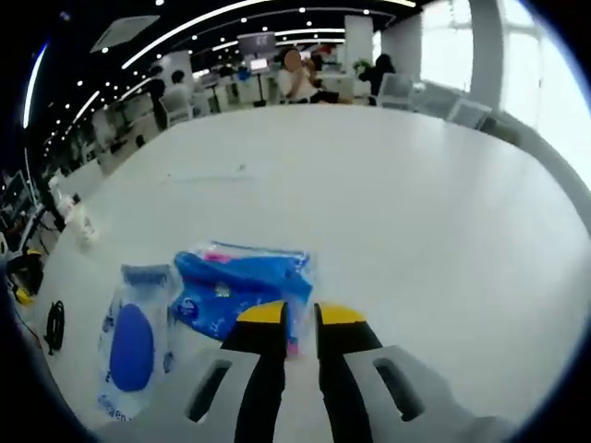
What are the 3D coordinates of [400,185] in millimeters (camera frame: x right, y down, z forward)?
(163, -53, 284)

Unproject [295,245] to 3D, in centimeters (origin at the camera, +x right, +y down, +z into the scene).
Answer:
(-0.4, 3.1, 21.5)

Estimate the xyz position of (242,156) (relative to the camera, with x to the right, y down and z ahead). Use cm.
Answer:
(-12.3, -13.2, 39.6)

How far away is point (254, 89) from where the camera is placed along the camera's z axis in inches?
116.75

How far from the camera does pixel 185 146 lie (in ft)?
1.714

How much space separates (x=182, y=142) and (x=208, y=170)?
0.338 meters

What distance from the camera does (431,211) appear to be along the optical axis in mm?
236

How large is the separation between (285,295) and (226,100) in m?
3.847

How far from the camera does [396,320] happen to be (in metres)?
0.142

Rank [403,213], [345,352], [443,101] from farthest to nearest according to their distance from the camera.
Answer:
[443,101] → [403,213] → [345,352]

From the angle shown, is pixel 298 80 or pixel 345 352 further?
pixel 298 80

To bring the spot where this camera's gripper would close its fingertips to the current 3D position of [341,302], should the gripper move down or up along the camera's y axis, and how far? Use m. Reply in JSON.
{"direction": "down", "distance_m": 0.022}

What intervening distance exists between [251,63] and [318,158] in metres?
3.095

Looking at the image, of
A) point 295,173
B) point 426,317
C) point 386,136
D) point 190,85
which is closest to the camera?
point 426,317

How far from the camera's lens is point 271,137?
0.462 meters

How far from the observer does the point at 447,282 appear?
15.8cm

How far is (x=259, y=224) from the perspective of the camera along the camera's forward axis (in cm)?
24.3

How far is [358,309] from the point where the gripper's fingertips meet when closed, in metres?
0.058

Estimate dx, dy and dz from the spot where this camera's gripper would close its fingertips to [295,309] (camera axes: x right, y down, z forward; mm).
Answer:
(-15, 13, 6)

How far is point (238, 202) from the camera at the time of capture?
0.279 meters

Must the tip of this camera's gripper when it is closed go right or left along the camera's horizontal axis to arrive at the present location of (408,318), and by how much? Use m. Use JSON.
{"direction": "right", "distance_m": 0.088}

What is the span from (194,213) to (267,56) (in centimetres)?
321.6

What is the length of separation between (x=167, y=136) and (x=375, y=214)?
36.23 inches

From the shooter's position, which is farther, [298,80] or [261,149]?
[298,80]

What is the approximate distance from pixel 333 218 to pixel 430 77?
3989 millimetres

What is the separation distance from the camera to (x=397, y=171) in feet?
1.032

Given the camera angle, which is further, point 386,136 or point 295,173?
point 386,136
